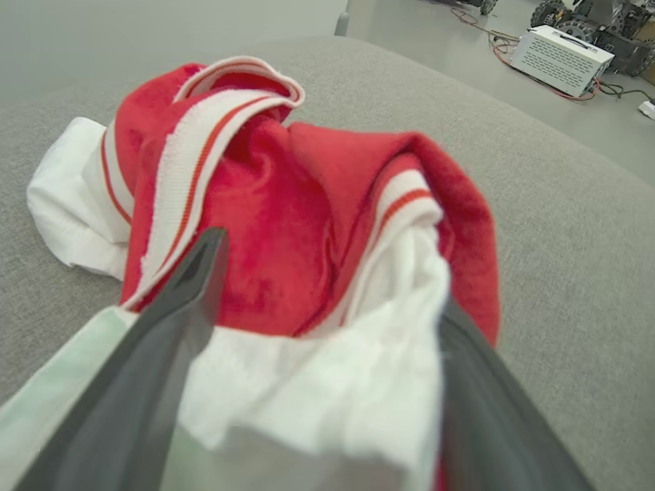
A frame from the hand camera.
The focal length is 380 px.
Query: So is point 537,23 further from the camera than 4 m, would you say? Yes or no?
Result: no
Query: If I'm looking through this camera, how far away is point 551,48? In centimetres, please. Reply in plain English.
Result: The camera sees point 551,48 at a depth of 158.9 cm.
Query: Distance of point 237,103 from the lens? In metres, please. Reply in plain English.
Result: Seen from the camera, point 237,103 lies at a depth of 0.122 m.
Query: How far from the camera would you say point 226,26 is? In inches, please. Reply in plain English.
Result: The distance from the camera to point 226,26 is 27.5 in.
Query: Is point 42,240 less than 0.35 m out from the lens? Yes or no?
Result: yes
